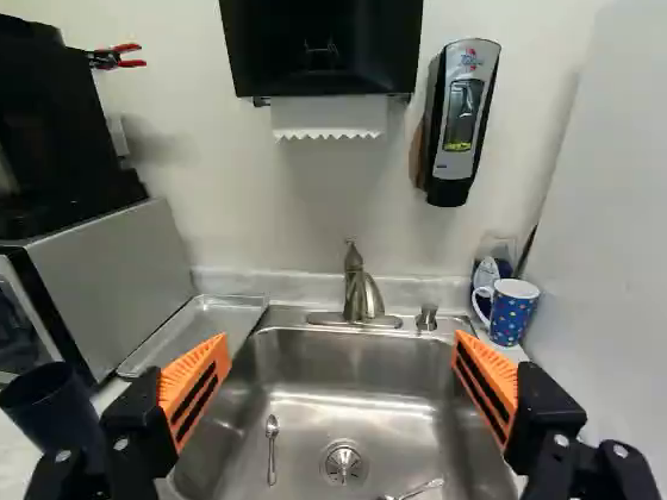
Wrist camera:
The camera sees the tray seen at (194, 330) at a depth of 74 centimetres.
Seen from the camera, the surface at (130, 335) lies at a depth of 62 centimetres.
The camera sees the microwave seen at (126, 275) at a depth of 62 centimetres.
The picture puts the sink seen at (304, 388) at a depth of 77 centimetres.
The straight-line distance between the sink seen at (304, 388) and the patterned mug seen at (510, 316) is 55 centimetres.
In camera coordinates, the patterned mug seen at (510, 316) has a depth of 61 centimetres.
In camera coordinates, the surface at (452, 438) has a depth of 61 centimetres.
